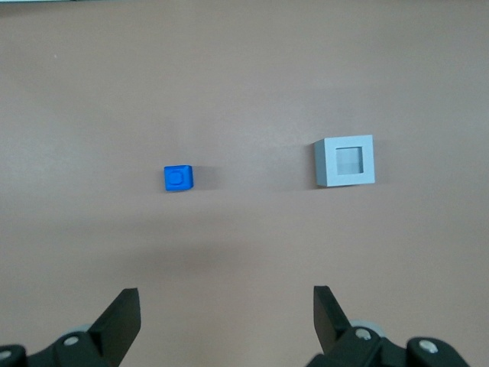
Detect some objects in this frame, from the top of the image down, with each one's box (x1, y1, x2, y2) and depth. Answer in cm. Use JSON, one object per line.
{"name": "light blue square box", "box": [314, 135, 375, 187], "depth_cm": 55.7}
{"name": "blue cube", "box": [164, 165, 193, 191], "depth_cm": 54.9}

